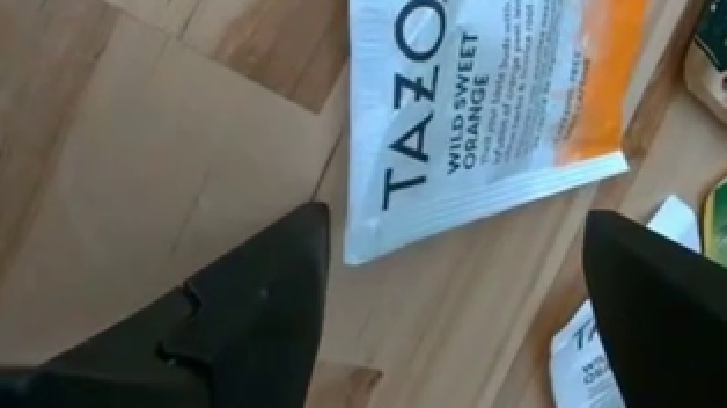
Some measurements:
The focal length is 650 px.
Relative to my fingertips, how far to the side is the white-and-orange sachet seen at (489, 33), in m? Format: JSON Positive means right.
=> {"right_m": 0.004}
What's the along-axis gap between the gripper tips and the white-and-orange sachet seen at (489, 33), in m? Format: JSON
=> {"result_m": 0.019}
